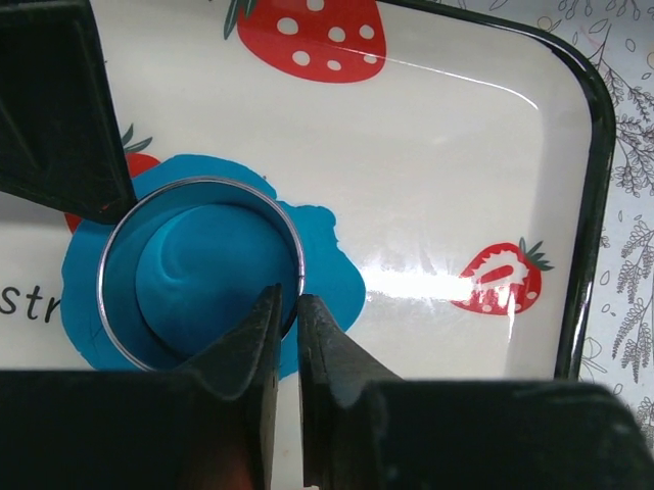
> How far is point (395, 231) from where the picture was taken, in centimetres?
Roughly 19.0cm.
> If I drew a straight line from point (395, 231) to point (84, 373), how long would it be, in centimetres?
Roughly 16.5cm.
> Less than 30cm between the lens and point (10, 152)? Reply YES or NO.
YES.
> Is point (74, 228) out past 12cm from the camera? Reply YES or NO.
YES.
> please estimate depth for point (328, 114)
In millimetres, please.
Roughly 193mm.
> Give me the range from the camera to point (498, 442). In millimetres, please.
Roughly 31mm.
